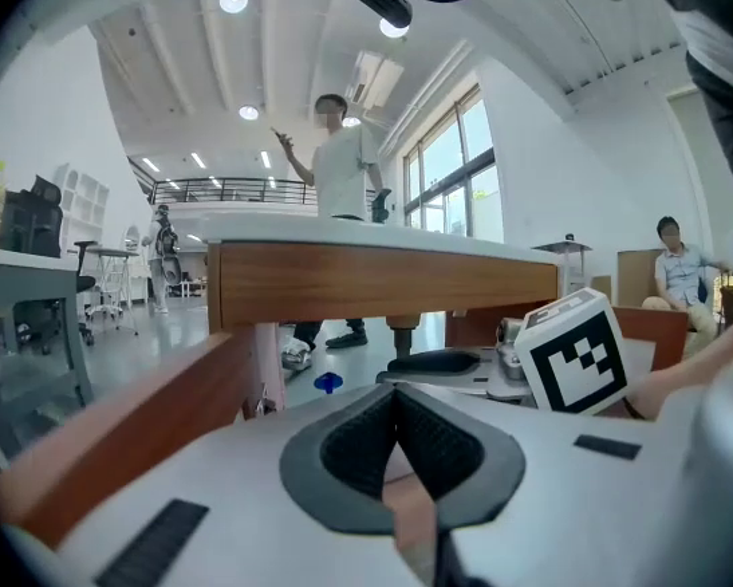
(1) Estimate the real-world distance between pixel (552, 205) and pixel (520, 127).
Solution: 1.26 meters
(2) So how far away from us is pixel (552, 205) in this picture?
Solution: 1.66 meters
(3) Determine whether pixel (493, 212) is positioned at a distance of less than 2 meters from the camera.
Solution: no
